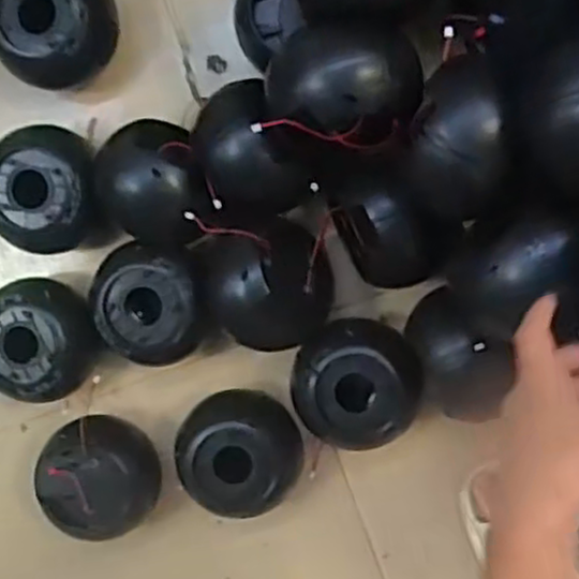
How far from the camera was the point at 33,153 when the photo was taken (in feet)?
2.512

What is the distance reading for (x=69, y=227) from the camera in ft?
2.557

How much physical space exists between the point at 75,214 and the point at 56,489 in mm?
288

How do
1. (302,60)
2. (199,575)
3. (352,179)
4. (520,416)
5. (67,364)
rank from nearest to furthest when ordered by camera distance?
(520,416)
(302,60)
(352,179)
(67,364)
(199,575)

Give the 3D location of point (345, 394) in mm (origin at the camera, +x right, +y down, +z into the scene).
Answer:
(56, 104, 780)

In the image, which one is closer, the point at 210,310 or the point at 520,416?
the point at 520,416

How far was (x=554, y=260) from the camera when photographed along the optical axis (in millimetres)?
574

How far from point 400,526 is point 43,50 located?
61.7cm

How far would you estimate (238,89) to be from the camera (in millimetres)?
711

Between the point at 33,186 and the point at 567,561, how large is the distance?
23.59 inches

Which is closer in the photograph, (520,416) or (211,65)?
(520,416)

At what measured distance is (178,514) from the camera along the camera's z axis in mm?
866

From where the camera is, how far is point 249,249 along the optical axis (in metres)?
0.732

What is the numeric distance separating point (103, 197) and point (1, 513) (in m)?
0.411

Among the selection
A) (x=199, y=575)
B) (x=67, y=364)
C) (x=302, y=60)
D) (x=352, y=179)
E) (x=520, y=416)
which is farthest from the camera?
(x=199, y=575)

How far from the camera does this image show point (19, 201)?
767mm

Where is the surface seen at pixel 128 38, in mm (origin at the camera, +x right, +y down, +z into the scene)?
(-170, -264, 823)

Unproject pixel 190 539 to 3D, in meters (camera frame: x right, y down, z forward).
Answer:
(-0.112, 0.283, 0.875)

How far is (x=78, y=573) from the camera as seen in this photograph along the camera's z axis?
0.892 m

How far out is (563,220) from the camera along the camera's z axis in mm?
585

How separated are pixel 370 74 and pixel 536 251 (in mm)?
189

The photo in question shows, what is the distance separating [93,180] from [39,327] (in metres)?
0.162

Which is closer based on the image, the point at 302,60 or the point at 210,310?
the point at 302,60
